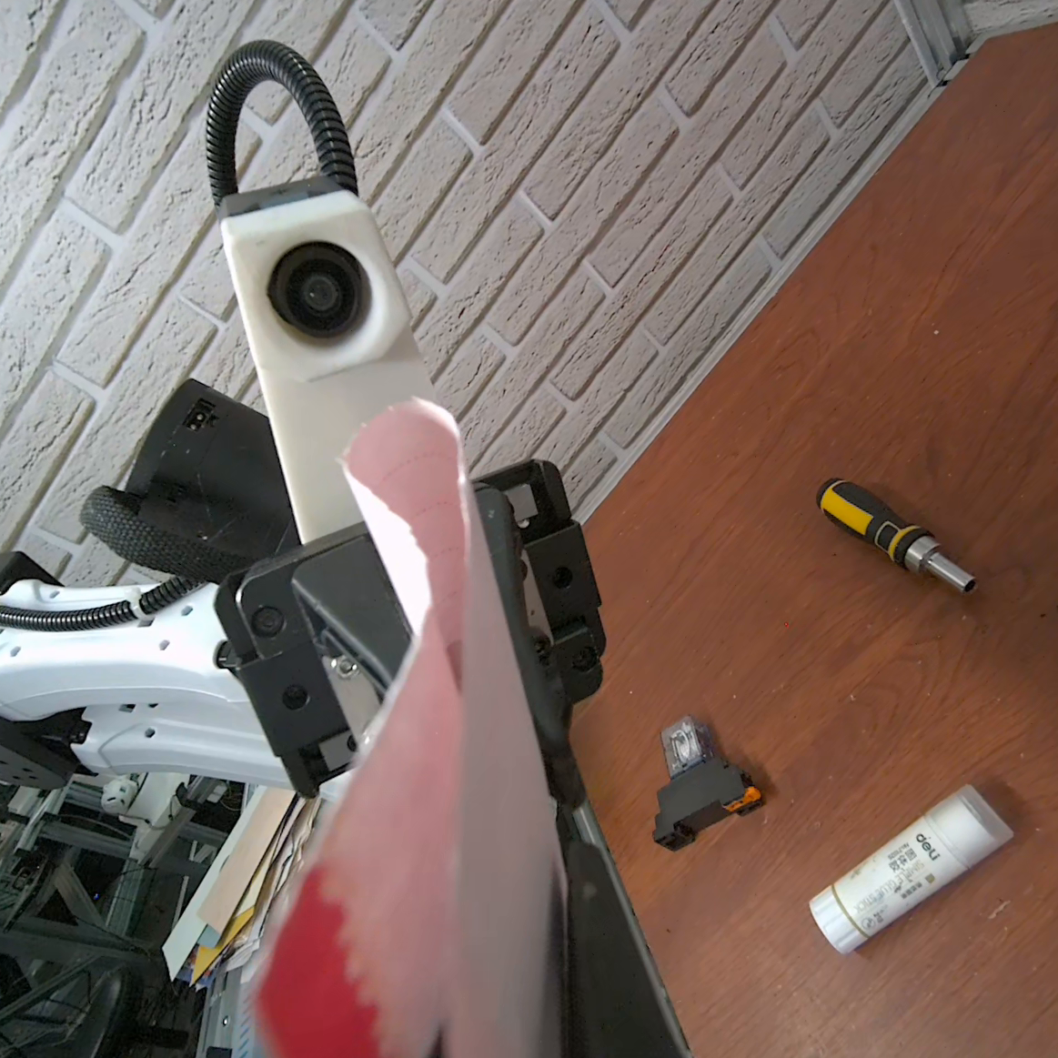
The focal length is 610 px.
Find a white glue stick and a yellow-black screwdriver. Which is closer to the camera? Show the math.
White glue stick: at (958, 834), depth ≈ 28.2 cm
Yellow-black screwdriver: at (854, 508), depth ≈ 40.4 cm
Comparison: 28.2 < 40.4
Closer: white glue stick
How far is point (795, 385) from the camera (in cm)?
54.5
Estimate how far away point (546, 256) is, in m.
0.626
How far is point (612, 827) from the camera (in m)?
0.452
